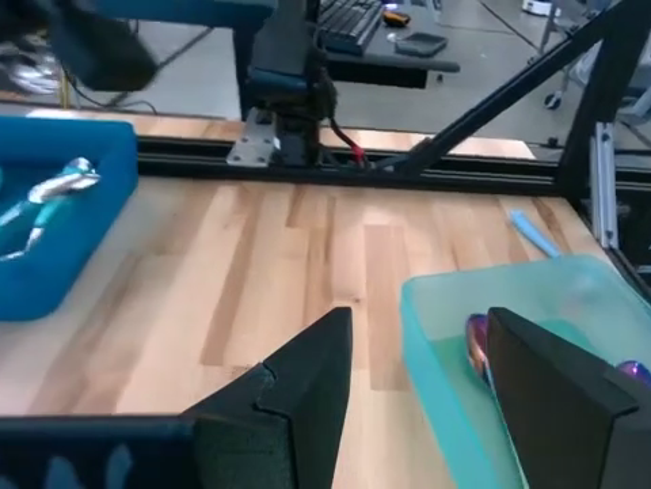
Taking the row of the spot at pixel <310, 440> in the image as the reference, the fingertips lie above it.
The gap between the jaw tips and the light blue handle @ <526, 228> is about 0.435 m.
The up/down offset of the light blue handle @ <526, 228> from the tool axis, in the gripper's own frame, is 0.098 m down.
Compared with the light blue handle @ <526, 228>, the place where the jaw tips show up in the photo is lower.
